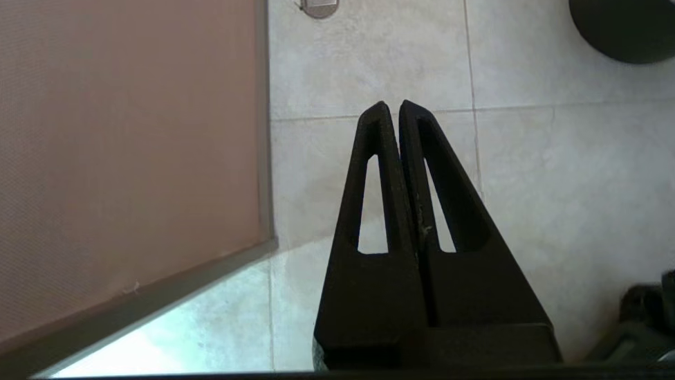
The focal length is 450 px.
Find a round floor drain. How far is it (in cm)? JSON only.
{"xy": [319, 0], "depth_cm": 69.9}
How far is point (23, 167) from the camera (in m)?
0.231
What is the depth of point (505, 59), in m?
0.662
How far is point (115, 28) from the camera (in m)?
0.319
